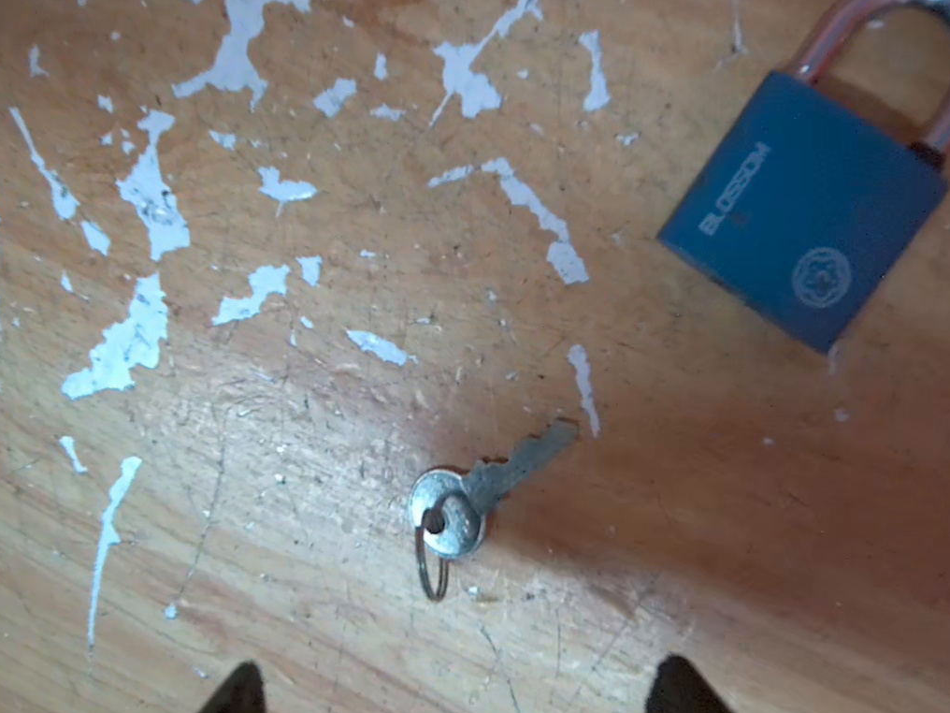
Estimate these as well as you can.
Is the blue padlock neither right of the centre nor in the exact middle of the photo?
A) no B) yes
A
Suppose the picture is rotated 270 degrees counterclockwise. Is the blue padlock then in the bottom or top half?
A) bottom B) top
A
